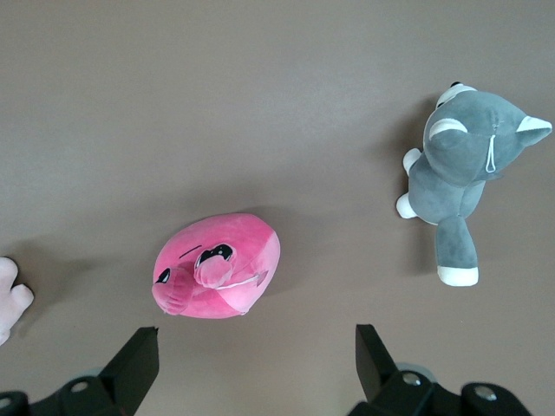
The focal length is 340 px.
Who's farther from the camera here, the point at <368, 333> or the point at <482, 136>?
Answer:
the point at <482, 136>
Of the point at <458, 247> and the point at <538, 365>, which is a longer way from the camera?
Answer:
the point at <538, 365>
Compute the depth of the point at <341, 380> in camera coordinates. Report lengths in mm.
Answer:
613 millimetres
